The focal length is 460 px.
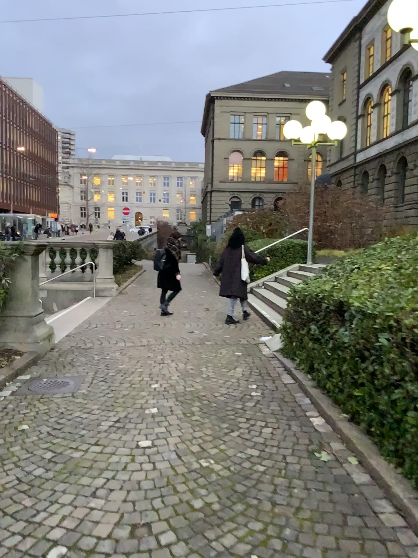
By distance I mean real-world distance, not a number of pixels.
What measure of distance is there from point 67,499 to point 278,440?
4.90 feet

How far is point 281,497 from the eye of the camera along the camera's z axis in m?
2.61

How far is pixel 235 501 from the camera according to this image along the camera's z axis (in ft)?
8.43

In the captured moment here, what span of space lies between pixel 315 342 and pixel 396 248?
4.38 ft

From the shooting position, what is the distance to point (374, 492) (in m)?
2.62

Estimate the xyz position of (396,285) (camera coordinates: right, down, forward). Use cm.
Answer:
(146, 10, 357)

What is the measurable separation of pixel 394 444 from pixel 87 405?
2486 mm

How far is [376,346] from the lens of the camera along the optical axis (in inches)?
125

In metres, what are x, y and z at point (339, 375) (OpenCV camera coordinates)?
(1.08, 0.84, 3.79)

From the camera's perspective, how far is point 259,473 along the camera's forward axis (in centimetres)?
287

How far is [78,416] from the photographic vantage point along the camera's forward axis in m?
3.77

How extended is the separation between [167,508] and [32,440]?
1.36 meters

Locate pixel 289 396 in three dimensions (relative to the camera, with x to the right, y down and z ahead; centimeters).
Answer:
(75, 113, 422)

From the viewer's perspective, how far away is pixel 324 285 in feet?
15.6

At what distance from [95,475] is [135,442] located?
0.47 metres

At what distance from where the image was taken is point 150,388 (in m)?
4.43

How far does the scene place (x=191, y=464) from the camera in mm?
2982
